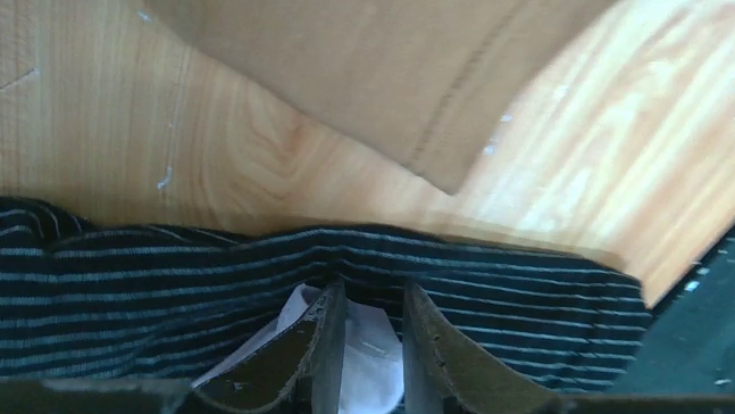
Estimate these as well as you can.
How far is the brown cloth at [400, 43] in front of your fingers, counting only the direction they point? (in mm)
26 mm or so.

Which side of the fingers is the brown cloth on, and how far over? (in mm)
Roughly 7 mm to the right.

